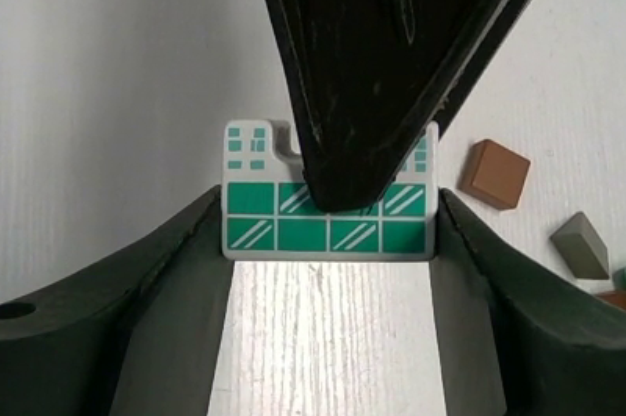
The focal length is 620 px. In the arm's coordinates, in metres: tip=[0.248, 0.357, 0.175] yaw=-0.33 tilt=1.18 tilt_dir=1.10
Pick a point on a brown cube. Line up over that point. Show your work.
Brown cube: pixel (495, 171)
Going straight down, the gripper lands at: (332, 202)
Error right in the picture ≈ 0.132 m
Error up in the picture ≈ 0.046 m
Picture right, in the arm's axes = (cos(yaw), sin(yaw)) = (cos(-0.33), sin(-0.33)) = (0.946, -0.324)
Picture up, in the arm's axes = (-sin(yaw), cos(yaw)) = (0.324, 0.946)
Move = error right × picture right + error up × picture up = 0.132 × (0.946, -0.324) + 0.046 × (0.324, 0.946) = (0.140, 0.001) m
Goal = tip + move = (0.248, 0.357) + (0.140, 0.001) = (0.388, 0.358) m
Length of the move = √(0.140² + 0.001²) = 0.140 m
Lined up before the move (within 0.02 m)? 0.140 ≥ 0.02, so no
